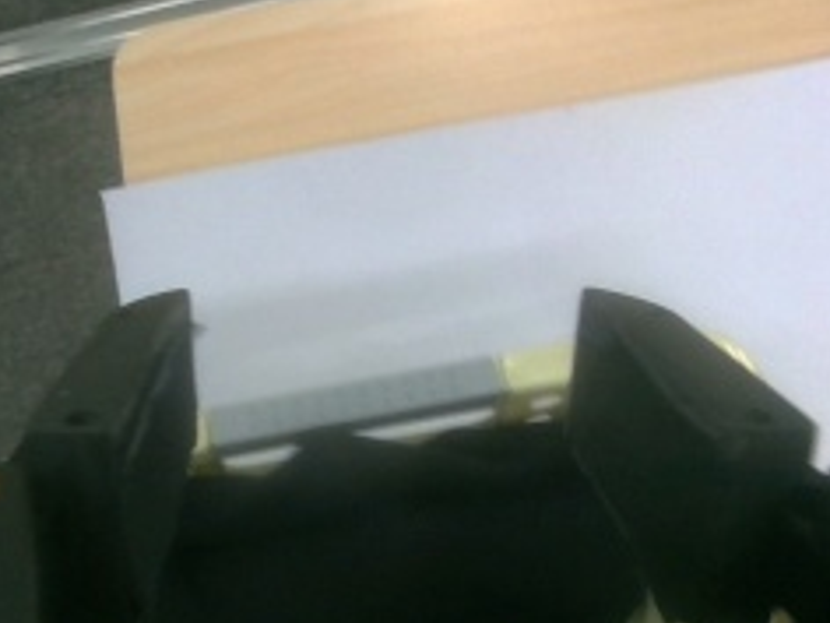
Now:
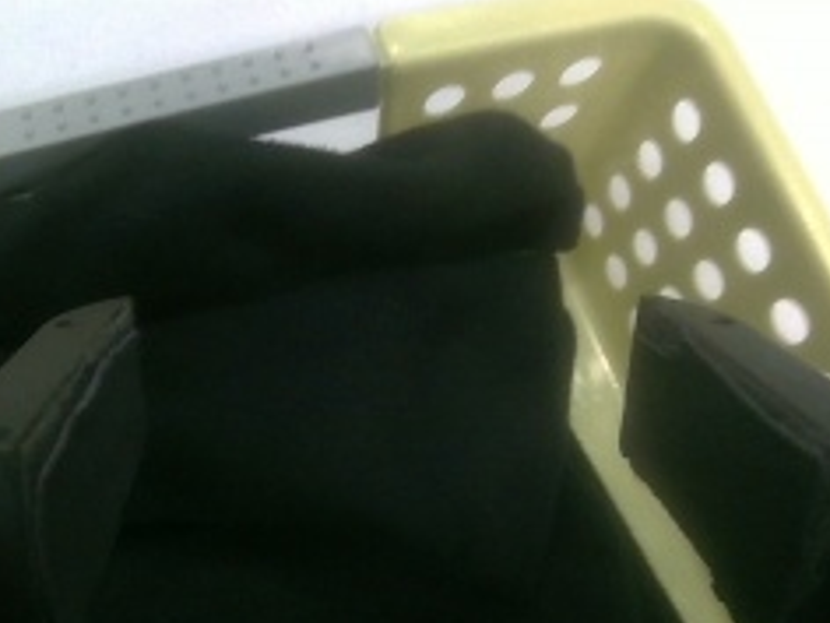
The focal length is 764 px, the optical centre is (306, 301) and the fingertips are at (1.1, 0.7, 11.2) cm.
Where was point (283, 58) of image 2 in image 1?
[431, 379]
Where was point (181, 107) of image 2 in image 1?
[359, 415]
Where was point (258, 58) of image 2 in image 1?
[414, 378]
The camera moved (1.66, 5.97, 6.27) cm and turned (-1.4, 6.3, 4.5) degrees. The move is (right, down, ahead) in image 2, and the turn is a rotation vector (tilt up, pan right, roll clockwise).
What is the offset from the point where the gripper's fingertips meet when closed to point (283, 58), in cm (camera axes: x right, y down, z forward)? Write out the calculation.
Match in image 1: (431, 379)
Lens distortion: small
Without the rotation = (431, 379) rotated by (1.4, -6.3, -4.5) degrees = (351, 353)
Shift in y = 353 - 58 = 295 px
Pixels from centre = 353 - 301 = 52 px
Depth = (focal length * move down - pixels from centre * move ahead) / shift = (764 * 5.97 - 52 * 6.27) / 295 = (4561.08 - 326.04) / 295 = 4235.04 / 295 = 14.4 cm
Right of the camera = (x - centre x) * depth / focal length = (283 - 306) * 14.4 / 764 = -0.4 cm
Down from the camera = (y - centre y) * depth / focal length = (58 - 301) * 14.4 / 764 = -4.6 cm
From the fingertips = (right, down, depth) - fingertips = (-0.4, -4.6, 14.4) - (1.1, 0.7, 11.2) = (-1.5, -5.3, 3.2) cm
Between the fingers? no
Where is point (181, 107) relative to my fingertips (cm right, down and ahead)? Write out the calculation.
Match in image 1: (359, 415)
Lens distortion: small
Without the rotation = (359, 415) rotated by (1.4, -6.3, -4.5) degrees = (283, 395)
Shift in y = 395 - 107 = 288 px
Pixels from centre = 395 - 301 = 94 px
Depth = (focal length * move down - pixels from centre * move ahead) / shift = (764 * 5.97 - 94 * 6.27) / 288 = (4561.08 - 589.38) / 288 = 3971.7 / 288 = 13.8 cm
Right of the camera = (x - centre x) * depth / focal length = (181 - 306) * 13.8 / 764 = -2.3 cm
Down from the camera = (y - centre y) * depth / focal length = (107 - 301) * 13.8 / 764 = -3.5 cm
From the fingertips = (right, down, depth) - fingertips = (-2.3, -3.5, 13.8) - (1.1, 0.7, 11.2) = (-3.4, -4.2, 2.6) cm
Between the fingers? no
